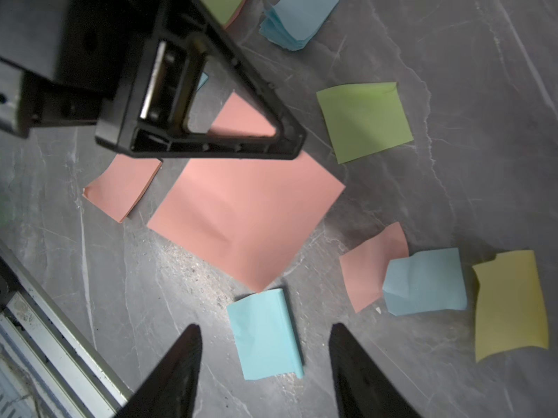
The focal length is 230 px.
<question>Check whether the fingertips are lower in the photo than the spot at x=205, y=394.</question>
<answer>no</answer>
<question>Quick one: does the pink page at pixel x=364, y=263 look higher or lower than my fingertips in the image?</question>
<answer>higher</answer>
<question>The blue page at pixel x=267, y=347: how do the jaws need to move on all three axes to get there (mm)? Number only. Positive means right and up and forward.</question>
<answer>(8, -134, 86)</answer>
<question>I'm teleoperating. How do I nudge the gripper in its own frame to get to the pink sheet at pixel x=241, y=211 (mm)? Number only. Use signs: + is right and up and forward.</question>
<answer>(-10, 28, 48)</answer>
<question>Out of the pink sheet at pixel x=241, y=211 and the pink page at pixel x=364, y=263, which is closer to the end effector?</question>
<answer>pink sheet</answer>
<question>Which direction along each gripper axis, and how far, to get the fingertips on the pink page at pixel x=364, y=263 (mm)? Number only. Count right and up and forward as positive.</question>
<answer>(94, -51, 105)</answer>
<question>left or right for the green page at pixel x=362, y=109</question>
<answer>right</answer>
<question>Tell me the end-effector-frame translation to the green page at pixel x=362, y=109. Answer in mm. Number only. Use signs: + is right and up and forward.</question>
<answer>(102, 62, 186)</answer>
